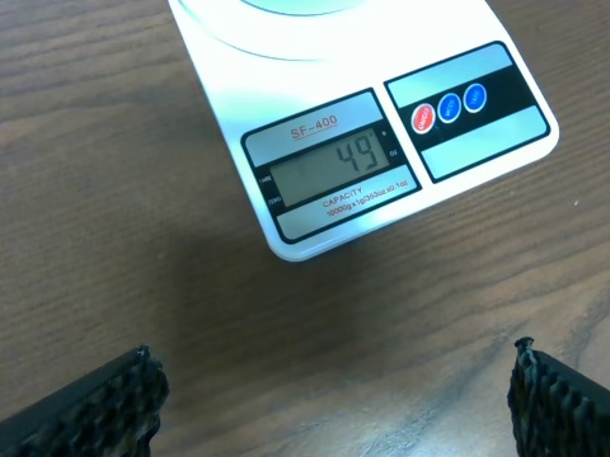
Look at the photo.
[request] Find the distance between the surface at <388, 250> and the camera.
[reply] Around 19.4 cm
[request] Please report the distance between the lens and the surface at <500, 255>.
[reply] Around 19.0 cm
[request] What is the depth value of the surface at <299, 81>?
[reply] Around 19.7 cm
